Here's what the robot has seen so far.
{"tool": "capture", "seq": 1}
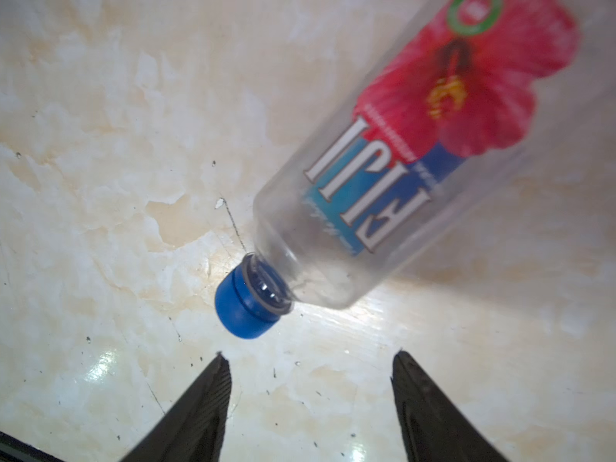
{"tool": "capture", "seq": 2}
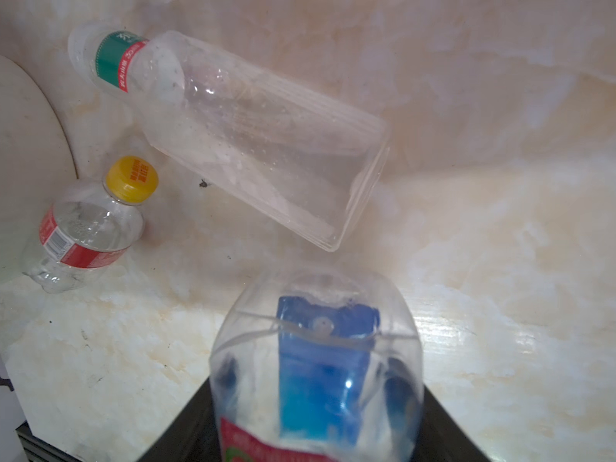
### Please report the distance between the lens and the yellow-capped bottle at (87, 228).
7.8 in

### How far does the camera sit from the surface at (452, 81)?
5.2 in

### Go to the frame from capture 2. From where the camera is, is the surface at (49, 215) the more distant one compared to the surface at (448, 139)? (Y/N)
Y

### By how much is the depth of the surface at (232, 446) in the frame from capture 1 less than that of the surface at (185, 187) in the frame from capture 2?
1.2 in

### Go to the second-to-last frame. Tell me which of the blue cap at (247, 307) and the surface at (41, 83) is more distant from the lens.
The surface at (41, 83)

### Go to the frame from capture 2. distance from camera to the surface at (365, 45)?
5.6 in

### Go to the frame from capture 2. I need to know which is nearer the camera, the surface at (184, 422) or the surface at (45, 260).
The surface at (184, 422)

